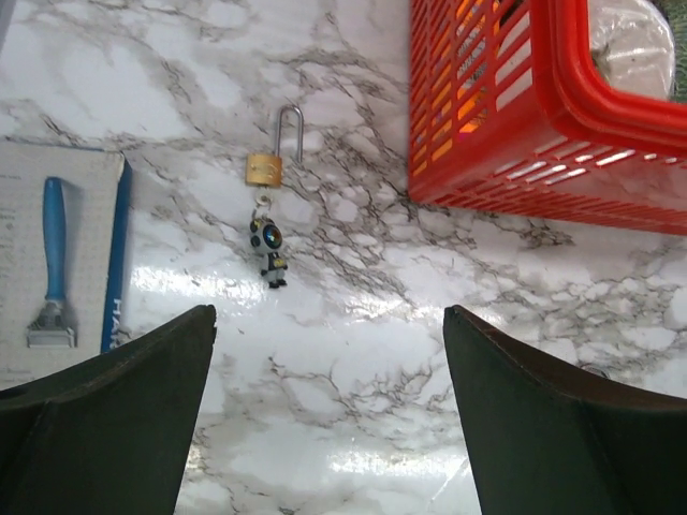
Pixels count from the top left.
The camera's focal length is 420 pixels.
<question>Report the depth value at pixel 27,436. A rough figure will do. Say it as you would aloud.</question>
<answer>sixty-three millimetres</answer>
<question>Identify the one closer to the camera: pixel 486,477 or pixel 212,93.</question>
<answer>pixel 486,477</answer>
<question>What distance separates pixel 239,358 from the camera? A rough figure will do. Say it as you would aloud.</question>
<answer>three hundred forty-two millimetres</answer>
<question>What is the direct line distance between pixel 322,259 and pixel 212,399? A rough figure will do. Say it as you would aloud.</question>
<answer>one hundred forty-six millimetres</answer>
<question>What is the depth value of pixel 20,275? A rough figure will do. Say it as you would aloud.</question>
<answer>two hundred eighty millimetres</answer>
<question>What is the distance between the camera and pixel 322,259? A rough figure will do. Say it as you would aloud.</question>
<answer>three hundred seventy-two millimetres</answer>
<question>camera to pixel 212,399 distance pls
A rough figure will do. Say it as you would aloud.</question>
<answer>three hundred thirty-three millimetres</answer>
